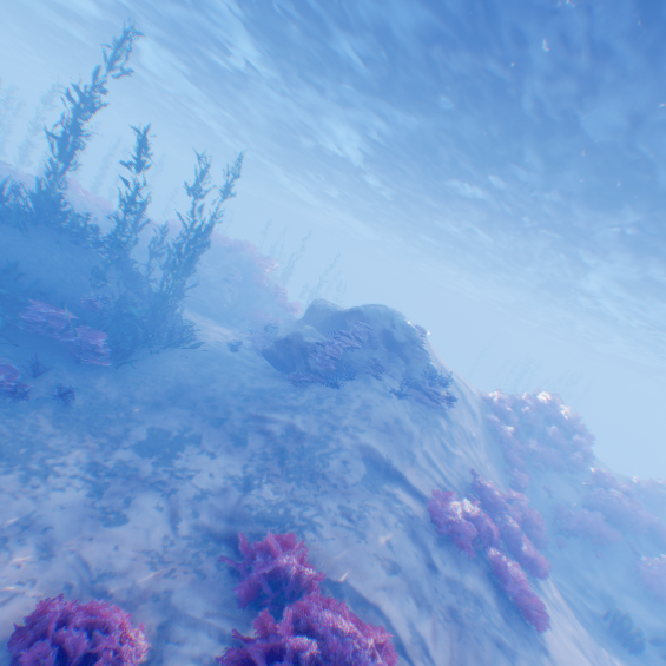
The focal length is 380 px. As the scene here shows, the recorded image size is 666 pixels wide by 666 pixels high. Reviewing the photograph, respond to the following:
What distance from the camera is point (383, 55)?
14006 millimetres

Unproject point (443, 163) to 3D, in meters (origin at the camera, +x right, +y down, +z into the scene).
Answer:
(5.67, -8.74, 20.07)

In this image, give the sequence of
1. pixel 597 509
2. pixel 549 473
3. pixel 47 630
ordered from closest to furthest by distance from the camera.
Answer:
pixel 47 630 < pixel 597 509 < pixel 549 473

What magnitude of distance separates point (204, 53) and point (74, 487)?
2300 cm

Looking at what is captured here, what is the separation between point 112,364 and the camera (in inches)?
422

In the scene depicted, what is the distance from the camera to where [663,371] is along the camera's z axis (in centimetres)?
4574

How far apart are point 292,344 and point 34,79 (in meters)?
78.3

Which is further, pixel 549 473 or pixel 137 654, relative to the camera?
pixel 549 473

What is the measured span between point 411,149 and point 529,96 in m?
8.21

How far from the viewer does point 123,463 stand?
8019 millimetres

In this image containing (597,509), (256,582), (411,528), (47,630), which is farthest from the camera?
(597,509)

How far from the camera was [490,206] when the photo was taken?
22656 millimetres

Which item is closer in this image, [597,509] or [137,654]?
[137,654]

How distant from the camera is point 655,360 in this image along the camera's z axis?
1630 inches

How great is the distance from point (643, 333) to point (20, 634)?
138 feet

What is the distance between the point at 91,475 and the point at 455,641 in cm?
774

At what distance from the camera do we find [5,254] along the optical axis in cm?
1031

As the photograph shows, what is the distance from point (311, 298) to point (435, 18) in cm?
2846

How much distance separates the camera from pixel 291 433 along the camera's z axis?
10.2 m

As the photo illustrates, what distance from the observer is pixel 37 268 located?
1073cm

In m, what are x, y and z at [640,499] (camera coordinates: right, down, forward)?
(15.17, 8.26, 19.12)

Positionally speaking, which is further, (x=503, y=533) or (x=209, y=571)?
(x=503, y=533)

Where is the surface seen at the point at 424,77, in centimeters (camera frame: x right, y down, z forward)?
(327, -921, 1408)
